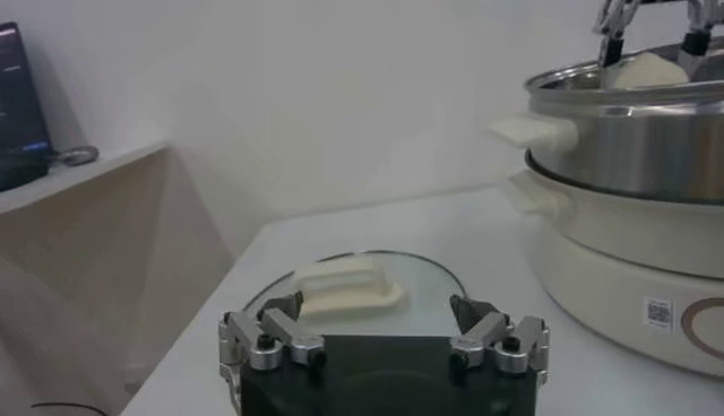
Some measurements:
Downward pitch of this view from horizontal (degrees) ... 23°
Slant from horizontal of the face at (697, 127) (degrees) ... 85°
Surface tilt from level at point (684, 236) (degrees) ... 85°
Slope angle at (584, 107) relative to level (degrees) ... 89°
